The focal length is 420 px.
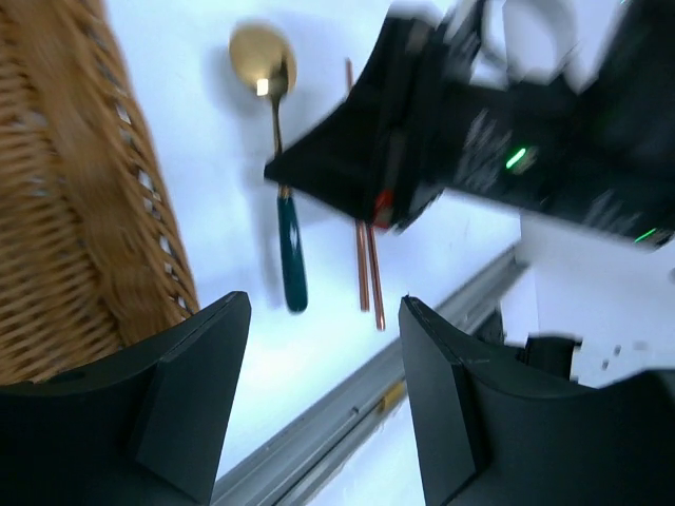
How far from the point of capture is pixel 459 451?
0.076 metres

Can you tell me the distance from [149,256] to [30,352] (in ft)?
0.241

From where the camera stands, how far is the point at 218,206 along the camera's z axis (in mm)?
272

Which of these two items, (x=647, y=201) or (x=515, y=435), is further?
(x=647, y=201)

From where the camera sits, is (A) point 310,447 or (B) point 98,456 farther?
(A) point 310,447

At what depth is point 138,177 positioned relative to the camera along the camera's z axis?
17.5 centimetres

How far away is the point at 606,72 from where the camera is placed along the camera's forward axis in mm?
133

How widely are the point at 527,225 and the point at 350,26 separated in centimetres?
53.2

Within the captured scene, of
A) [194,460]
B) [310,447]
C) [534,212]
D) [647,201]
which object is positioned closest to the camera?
[194,460]

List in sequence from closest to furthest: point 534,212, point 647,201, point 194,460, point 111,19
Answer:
point 194,460, point 647,201, point 534,212, point 111,19

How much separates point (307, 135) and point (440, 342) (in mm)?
165

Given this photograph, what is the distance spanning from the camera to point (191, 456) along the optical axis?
0.312 feet

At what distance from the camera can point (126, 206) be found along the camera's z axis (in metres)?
0.178

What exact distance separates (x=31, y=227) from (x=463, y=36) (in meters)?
0.213

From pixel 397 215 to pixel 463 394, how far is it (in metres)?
0.133

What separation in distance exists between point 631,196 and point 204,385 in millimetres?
169

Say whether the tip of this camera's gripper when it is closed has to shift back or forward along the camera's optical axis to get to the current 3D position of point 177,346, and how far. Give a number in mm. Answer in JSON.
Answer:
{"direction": "back", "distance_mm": 55}

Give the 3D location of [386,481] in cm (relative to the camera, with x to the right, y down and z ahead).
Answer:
(4.9, 22.7, 41.6)

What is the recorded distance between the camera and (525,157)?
0.173 metres

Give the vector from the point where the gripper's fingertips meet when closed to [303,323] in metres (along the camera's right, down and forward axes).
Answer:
(-0.022, 0.037, 0.183)

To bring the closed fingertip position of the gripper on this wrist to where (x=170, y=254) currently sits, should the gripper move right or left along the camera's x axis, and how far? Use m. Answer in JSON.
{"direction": "left", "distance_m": 0.069}

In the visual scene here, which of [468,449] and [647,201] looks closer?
[468,449]

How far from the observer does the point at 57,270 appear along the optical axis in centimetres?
19.5

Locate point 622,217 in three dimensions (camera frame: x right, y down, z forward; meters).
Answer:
(0.116, -0.016, 0.167)

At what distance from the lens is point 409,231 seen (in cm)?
45.5

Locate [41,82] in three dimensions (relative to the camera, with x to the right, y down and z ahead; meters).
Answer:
(-0.131, -0.077, 0.181)

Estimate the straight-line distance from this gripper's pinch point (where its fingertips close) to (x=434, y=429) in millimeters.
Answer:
65
